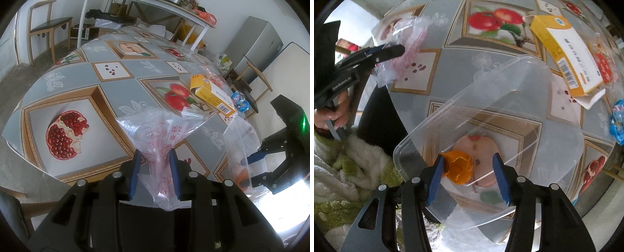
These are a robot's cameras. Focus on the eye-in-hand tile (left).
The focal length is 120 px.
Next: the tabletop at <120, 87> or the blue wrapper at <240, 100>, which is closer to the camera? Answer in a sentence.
From the camera's viewpoint, the closer of the tabletop at <120, 87> and the blue wrapper at <240, 100> is the tabletop.
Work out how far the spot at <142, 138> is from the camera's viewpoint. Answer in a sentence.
The spot at <142, 138> sits 12.7 cm from the camera.
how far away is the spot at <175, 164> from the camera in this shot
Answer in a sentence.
The spot at <175, 164> appears at a camera distance of 9.2 cm.
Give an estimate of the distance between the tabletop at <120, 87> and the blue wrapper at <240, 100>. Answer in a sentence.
The distance of the tabletop at <120, 87> from the blue wrapper at <240, 100> is about 37.4 cm.
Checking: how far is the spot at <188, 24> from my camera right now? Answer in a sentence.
The spot at <188, 24> is at a depth of 133.4 cm.
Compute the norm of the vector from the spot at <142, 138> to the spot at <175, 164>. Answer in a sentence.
Measured in 3D, the distance from the spot at <142, 138> to the spot at <175, 164> is 4.9 cm.
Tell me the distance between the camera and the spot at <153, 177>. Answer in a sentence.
The spot at <153, 177> is at a depth of 11.5 cm.
